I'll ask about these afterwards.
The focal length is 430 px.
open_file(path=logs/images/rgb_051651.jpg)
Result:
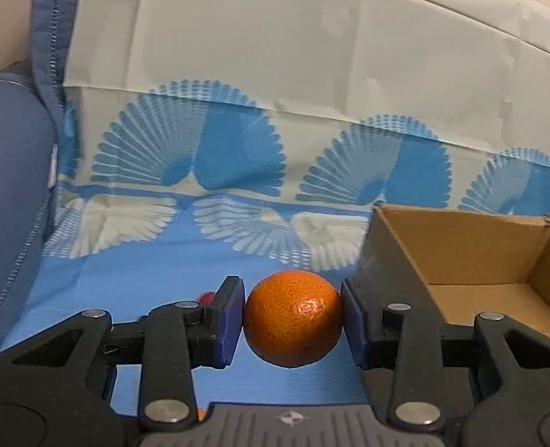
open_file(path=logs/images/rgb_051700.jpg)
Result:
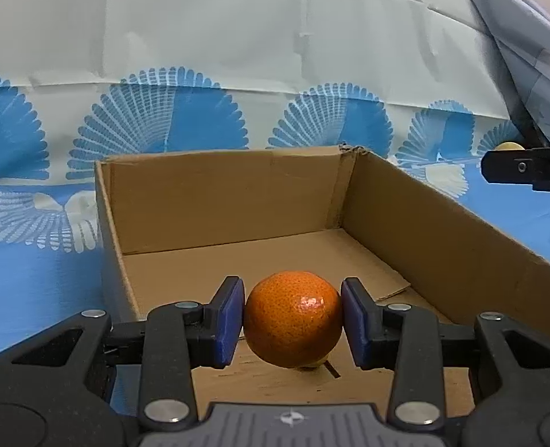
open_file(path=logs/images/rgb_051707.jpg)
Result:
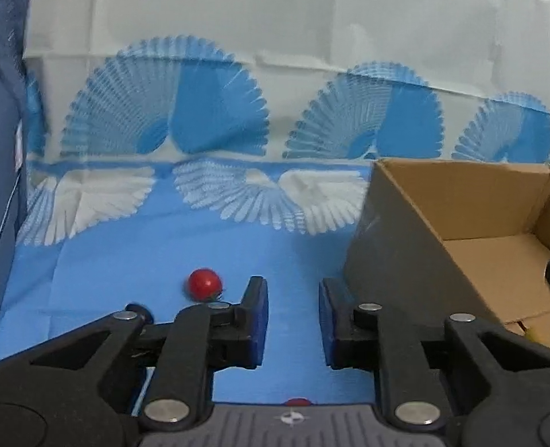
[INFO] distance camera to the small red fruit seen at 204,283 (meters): 0.389
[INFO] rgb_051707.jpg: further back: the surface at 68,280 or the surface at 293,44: surface at 293,44
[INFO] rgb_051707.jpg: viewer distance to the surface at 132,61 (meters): 0.477
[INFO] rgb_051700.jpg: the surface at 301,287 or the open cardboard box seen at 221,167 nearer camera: surface at 301,287
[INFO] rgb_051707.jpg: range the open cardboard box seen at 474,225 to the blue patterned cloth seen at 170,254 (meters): 0.351
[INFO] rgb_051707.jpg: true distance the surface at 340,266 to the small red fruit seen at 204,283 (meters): 0.155
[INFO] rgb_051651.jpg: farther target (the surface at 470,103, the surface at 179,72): surface at 470,103
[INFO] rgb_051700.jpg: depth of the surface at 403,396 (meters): 0.067
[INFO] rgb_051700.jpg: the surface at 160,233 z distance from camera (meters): 0.413
